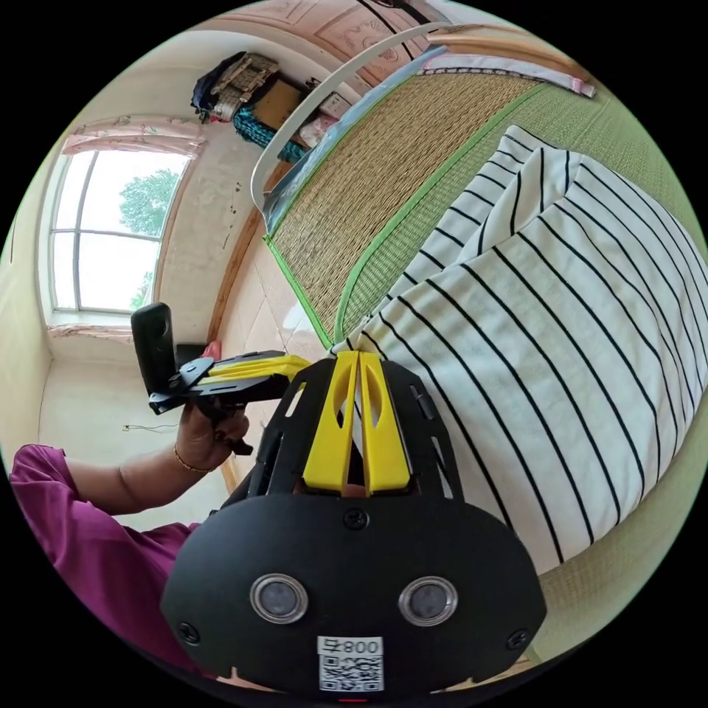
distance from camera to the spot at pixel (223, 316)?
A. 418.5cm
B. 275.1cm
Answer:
B.
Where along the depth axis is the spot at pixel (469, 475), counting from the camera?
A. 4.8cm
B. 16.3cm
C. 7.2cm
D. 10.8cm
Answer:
B.
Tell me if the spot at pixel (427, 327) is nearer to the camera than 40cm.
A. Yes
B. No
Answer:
A.
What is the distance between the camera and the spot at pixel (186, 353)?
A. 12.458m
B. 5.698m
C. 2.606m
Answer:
C.
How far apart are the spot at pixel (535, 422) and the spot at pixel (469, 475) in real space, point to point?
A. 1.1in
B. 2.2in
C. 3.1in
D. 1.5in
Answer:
C.
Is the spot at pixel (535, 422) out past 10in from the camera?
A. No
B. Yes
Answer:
A.
